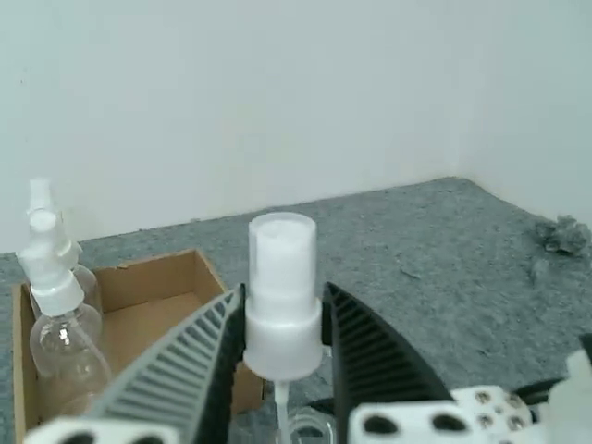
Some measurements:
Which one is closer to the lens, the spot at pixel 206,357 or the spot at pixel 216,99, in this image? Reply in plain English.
That's the spot at pixel 206,357.
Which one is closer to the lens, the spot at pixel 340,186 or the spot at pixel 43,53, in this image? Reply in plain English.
That's the spot at pixel 43,53.
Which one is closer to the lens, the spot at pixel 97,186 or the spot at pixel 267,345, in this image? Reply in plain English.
That's the spot at pixel 267,345.
